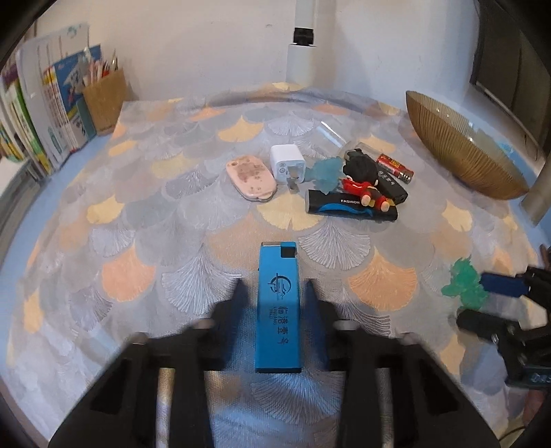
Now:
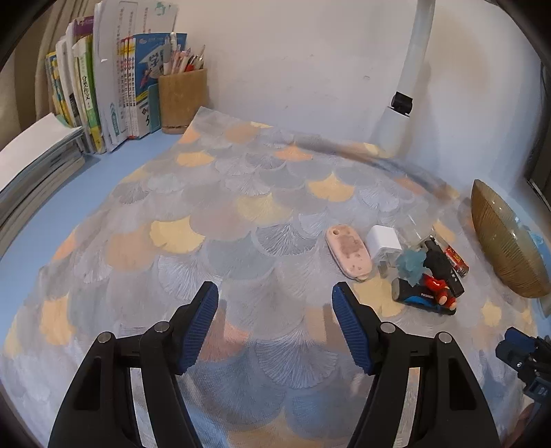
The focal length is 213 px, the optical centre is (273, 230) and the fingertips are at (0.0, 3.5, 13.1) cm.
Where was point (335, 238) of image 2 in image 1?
[233, 169]
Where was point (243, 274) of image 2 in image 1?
[152, 221]
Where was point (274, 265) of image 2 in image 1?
[177, 206]
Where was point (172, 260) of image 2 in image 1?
[101, 229]
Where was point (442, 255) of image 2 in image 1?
[364, 159]
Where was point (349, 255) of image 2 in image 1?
[247, 180]
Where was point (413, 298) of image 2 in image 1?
[329, 206]
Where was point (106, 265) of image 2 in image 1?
[60, 253]
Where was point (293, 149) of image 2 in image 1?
[208, 110]
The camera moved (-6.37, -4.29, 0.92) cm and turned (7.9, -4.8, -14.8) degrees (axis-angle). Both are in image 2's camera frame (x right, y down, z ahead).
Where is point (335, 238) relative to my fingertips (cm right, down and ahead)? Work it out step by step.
Same point in image 1: (233, 169)
Lens distortion: small
With the camera's turn undone = (233, 169) rotated by (-7.9, 4.8, 14.8) degrees = (264, 194)
Parallax in x = 264 - 335 = -71 px
Pixels from centre = 264 - 273 = -9 px
Depth = (focal length · move right - pixels from centre · move ahead) / parallax = (213 · (-6.37) - (-9) · 0.92) / (-71) = (-1356.81 - (-8.28)) / (-71) = -1348.53 / (-71) = 19.0 cm
Right of the camera ≈ 5.7 cm
Down from the camera ≈ 0.8 cm
From the fingertips = (right, down, depth) - fingertips = (5.7, 0.8, 19.0) - (0.0, 3.5, 13.1) = (5.7, -2.7, 5.9) cm
Between the fingers? no
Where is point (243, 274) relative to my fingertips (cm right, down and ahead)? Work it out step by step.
Same point in image 1: (152, 221)
Lens distortion: too large to triangulate
Estimated depth ≈ 16.0 cm
Right of the camera = (x - centre x) · depth / focal length = (243 - 273) · 16.0 / 213 = -2.3 cm
Down from the camera = (y - centre y) · depth / focal length = (274 - 230) · 16.0 / 213 = 3.3 cm
From the fingertips = (right, down, depth) - fingertips = (-2.3, 3.3, 16.0) - (0.0, 3.5, 13.1) = (-2.3, -0.2, 2.9) cm
Between the fingers? no
